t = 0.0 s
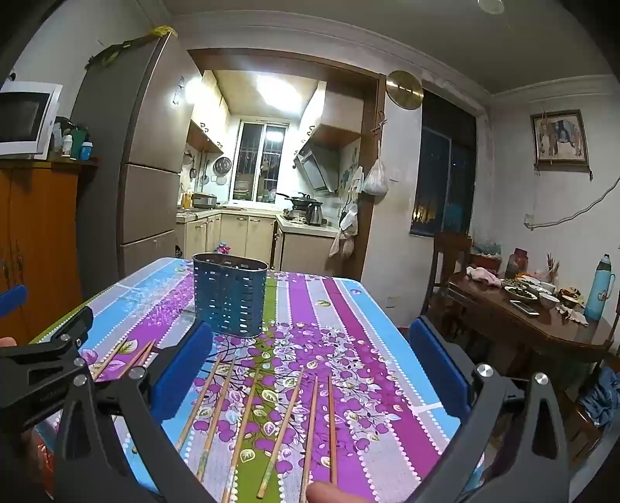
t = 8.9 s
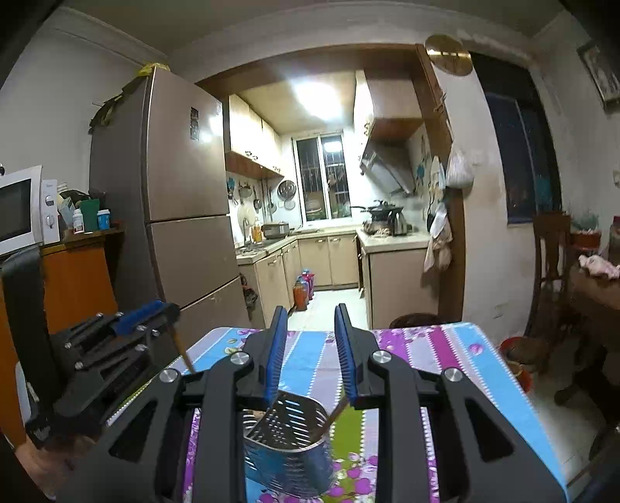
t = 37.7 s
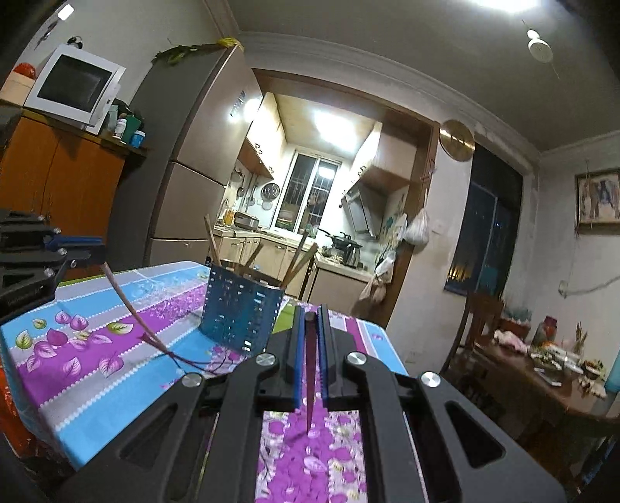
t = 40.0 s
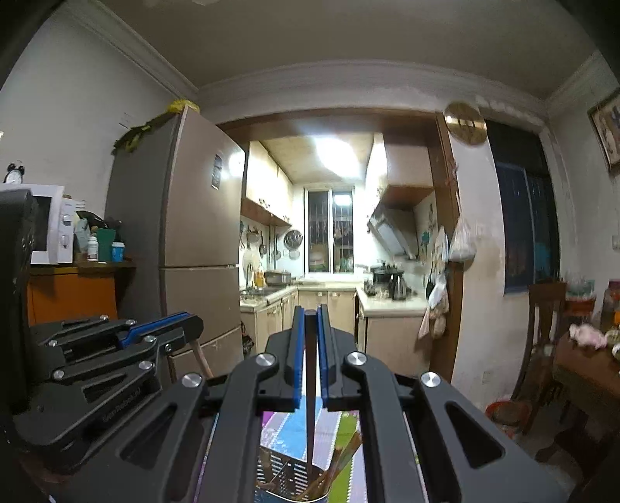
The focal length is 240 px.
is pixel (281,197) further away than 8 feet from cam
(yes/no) yes
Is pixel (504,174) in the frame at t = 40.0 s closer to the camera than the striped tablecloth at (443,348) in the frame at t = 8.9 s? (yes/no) no
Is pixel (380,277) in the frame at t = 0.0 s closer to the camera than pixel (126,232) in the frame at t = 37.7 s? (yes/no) no
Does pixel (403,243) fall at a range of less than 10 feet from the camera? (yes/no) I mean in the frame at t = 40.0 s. yes
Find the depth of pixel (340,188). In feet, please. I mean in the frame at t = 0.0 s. around 7.8 feet
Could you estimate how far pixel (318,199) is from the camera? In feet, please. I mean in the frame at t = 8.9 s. around 11.6 feet
